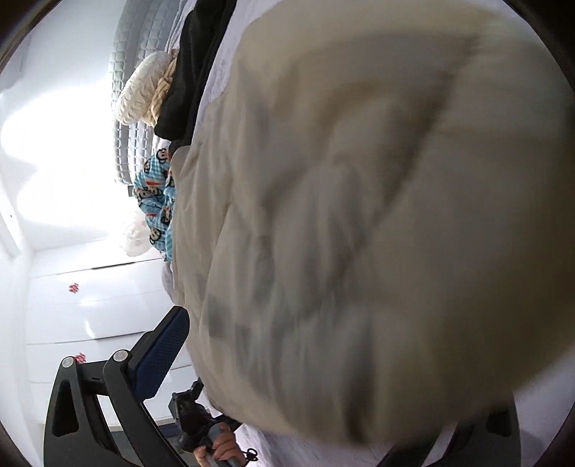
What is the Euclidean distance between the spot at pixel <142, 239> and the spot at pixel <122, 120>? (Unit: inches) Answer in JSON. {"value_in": 56.8}
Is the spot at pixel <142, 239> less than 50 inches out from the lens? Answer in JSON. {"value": false}
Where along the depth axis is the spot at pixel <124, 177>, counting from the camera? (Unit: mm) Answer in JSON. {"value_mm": 1340}
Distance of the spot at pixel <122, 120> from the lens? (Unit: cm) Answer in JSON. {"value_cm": 64.9}
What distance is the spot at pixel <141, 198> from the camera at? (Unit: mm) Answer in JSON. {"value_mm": 646}
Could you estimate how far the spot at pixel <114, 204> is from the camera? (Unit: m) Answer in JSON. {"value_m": 1.629}
